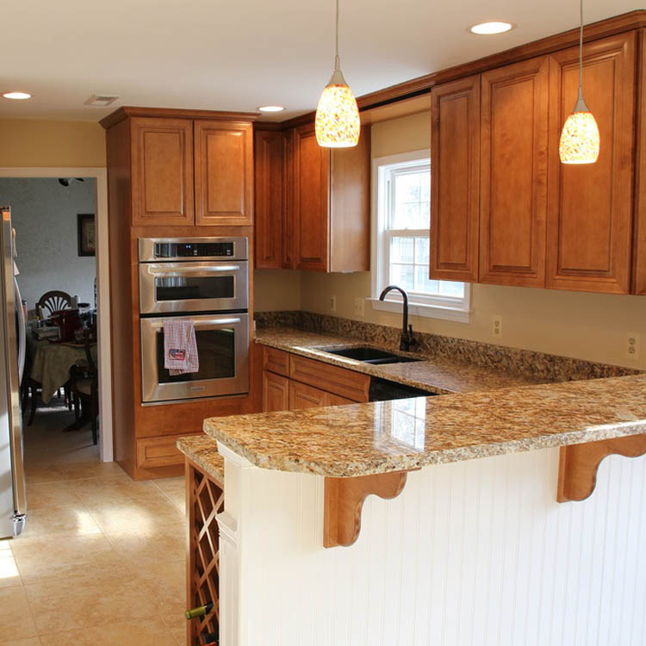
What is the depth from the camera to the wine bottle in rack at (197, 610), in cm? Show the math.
Edge pixels: (185, 616), (212, 607)
Actual span parallel to the image plane ≈ 8.5 cm
Span in the image = √((212 - 185)² + (616 - 607)²) = 28 px
Focal length ≈ 790 px
Depth = focal length · actual span / span in the image = 790 · 8.5 / 28 = 239.8 cm
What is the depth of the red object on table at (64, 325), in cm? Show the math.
Edge pixels: (66, 309), (66, 342)
Actual span parallel to the image plane ≈ 26.9 cm
Span in the image = 342 - 309 = 33 px
Depth = focal length · actual span / span in the image = 790 · 26.9 / 33 = 644.0 cm
